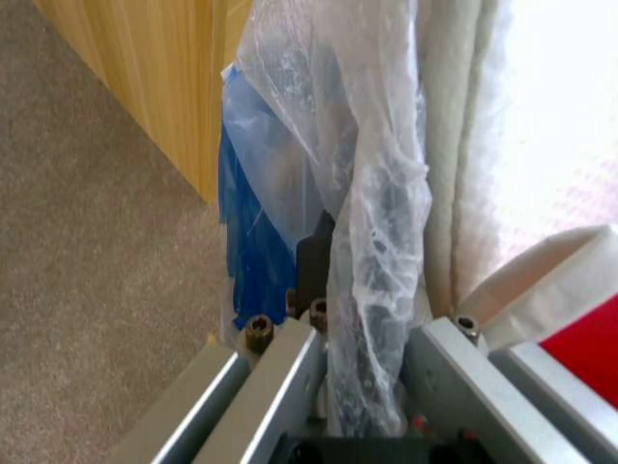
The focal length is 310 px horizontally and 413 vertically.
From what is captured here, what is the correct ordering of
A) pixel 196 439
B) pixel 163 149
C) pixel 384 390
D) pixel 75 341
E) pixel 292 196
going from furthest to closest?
pixel 163 149 > pixel 75 341 > pixel 292 196 > pixel 384 390 > pixel 196 439

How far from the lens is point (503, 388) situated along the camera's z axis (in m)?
0.073

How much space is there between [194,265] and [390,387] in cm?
42.1

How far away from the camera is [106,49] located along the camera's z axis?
42.3 cm

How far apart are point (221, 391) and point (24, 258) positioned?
475 mm

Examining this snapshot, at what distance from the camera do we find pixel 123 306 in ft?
1.386

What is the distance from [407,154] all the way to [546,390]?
0.055 meters

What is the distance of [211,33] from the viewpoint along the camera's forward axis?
270 millimetres

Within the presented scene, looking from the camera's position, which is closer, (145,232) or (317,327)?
(317,327)

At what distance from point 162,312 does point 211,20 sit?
30.3 centimetres

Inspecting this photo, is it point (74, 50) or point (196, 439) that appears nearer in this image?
point (196, 439)

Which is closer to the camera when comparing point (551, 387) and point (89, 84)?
point (551, 387)

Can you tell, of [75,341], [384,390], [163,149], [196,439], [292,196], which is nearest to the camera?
[196,439]

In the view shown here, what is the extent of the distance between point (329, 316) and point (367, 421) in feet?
0.083

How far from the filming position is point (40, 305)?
394 millimetres

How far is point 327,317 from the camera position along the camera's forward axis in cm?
10.1

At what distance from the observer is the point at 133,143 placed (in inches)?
19.17

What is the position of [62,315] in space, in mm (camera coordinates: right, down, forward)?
(-316, 78, 398)

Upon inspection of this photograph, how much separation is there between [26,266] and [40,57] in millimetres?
255

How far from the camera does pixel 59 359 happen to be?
1.264 ft

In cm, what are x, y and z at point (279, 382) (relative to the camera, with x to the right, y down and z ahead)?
(-0.7, 2.8, 7.9)

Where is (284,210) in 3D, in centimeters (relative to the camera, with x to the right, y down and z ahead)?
(-1.2, -0.9, 15.9)

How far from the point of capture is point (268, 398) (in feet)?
0.245
